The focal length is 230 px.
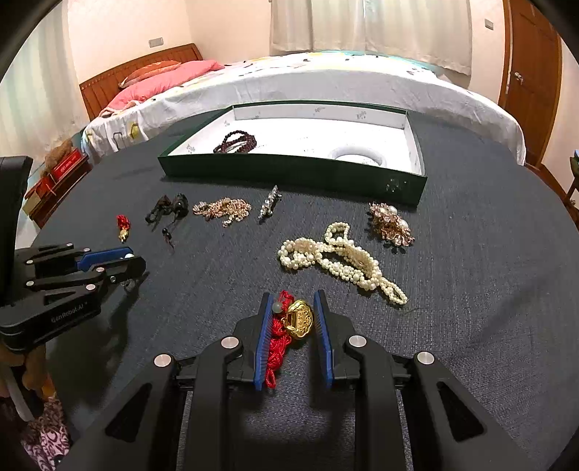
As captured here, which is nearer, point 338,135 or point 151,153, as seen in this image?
point 338,135

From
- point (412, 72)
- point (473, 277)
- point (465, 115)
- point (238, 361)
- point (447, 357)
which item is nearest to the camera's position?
point (238, 361)

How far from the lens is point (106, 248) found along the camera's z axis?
20.4cm

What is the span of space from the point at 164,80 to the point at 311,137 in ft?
4.34

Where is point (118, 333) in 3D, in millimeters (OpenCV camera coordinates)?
(-144, 80, 133)

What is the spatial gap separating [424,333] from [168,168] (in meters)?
0.33

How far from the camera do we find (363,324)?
12.6 centimetres

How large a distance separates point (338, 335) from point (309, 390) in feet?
0.17

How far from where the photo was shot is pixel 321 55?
1177mm

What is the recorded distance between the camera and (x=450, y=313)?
0.12 metres

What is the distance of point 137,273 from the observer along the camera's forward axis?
158mm

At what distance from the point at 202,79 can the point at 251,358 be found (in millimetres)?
1345

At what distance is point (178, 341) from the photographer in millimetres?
129

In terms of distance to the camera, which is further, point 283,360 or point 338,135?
point 338,135

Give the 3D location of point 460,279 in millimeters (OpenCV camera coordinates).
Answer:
(129, 32, 132)

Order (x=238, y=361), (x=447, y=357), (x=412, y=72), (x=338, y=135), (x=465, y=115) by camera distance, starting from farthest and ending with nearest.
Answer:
1. (x=412, y=72)
2. (x=465, y=115)
3. (x=338, y=135)
4. (x=447, y=357)
5. (x=238, y=361)

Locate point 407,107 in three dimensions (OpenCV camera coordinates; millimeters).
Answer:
(279, -310, 420)

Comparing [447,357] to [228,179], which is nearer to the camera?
[447,357]

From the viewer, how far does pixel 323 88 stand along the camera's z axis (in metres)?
0.47

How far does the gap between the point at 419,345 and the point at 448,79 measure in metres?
2.07

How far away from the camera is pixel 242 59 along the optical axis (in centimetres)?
159.6

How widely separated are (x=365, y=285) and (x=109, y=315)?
0.21m

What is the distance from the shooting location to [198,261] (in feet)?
0.57
